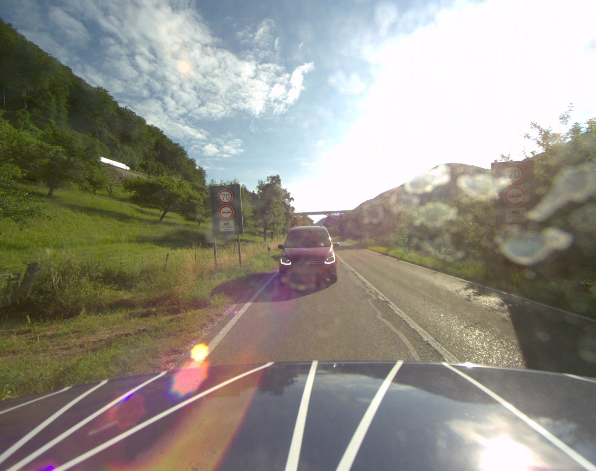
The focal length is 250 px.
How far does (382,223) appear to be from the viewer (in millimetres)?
28674

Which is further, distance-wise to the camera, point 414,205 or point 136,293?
point 414,205

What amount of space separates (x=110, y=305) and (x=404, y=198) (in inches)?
1708

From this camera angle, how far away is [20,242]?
1357cm

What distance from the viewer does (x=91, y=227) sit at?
21.1 metres

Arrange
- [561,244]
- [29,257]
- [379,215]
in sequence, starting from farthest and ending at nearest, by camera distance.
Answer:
[379,215]
[29,257]
[561,244]

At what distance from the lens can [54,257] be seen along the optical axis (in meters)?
13.3

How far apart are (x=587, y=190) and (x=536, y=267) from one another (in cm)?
270

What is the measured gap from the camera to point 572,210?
25.3ft

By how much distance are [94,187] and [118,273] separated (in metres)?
31.2

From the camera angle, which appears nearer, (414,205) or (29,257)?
(29,257)

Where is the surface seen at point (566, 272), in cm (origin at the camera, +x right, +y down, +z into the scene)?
(757, 103, 652)

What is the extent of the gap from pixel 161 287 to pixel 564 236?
44.2ft

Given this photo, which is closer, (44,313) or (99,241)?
(44,313)

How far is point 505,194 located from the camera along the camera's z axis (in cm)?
706

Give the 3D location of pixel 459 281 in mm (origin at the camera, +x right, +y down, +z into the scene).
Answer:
(5116, 1444, 7592)

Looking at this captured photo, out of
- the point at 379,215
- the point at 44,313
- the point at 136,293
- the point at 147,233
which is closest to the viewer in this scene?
the point at 44,313

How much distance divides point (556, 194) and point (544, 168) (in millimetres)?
1007

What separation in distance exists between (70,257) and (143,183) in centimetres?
2018

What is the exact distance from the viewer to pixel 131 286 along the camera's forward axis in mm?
7374

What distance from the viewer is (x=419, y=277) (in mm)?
8491

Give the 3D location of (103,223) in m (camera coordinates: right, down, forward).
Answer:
(-17.16, -1.06, 23.76)

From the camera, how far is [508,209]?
685cm
